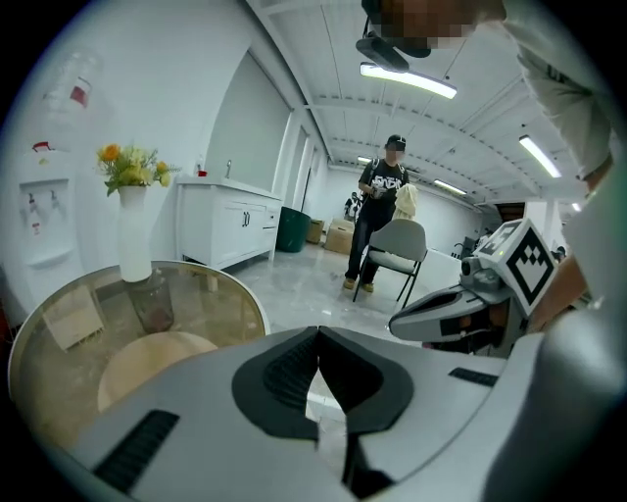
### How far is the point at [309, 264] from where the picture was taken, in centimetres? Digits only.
202.0

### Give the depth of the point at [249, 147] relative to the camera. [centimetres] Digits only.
158.1

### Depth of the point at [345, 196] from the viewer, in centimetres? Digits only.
468.0

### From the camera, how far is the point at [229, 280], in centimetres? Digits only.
39.2

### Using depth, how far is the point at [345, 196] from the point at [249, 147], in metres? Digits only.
3.608

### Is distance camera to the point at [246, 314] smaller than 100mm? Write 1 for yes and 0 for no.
0

